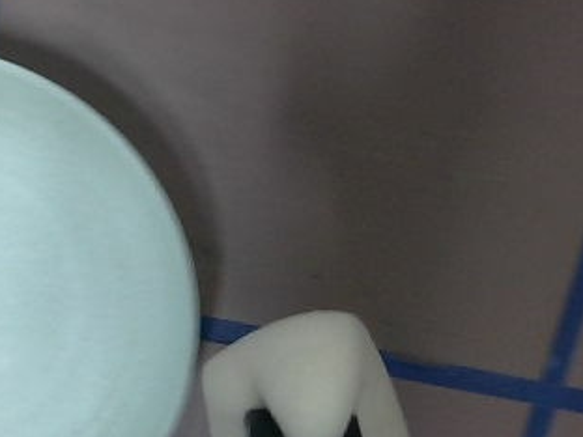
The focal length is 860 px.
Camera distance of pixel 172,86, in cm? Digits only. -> 30.9
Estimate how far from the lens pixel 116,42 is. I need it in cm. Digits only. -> 30.4
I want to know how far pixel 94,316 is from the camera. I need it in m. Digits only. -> 0.327
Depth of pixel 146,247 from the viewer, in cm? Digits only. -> 31.3
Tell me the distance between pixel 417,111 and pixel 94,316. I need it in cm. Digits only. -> 14.3
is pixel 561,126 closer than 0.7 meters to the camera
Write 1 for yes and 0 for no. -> 1
